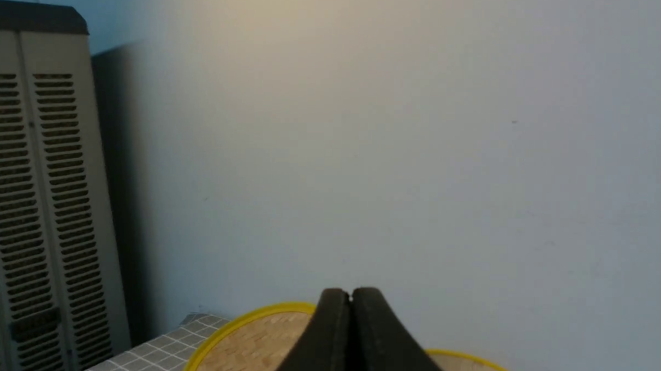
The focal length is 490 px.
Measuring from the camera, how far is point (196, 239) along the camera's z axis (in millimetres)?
876

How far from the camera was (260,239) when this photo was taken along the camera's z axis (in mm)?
768

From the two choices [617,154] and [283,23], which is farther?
[283,23]

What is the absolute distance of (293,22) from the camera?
25.38 inches

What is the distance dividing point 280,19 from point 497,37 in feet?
0.975

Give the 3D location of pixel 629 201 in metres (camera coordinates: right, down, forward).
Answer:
(0.263, 0.014, 0.436)

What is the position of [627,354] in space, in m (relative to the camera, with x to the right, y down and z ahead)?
(0.278, 0.159, 0.459)

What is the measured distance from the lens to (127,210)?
3.308 ft

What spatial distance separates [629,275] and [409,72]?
29.6 cm

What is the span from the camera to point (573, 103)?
0.449 metres

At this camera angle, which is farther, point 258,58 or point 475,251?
point 258,58

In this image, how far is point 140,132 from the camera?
3.023 feet

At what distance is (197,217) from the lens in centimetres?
86.0

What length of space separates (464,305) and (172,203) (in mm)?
566

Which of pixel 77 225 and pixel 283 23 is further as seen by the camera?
pixel 77 225

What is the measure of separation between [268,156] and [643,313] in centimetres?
49.1

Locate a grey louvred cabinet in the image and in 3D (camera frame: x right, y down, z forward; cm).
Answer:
[30,210], at (-48.6, 4.0, 80.9)

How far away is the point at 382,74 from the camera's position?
1.881 feet
